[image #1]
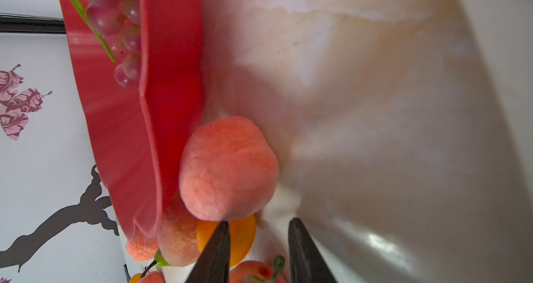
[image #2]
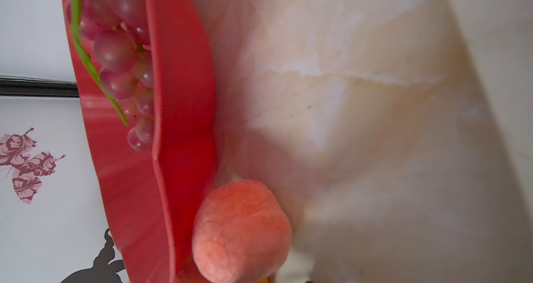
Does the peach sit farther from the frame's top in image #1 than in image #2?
no

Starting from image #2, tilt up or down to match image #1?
down

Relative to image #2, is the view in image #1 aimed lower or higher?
lower

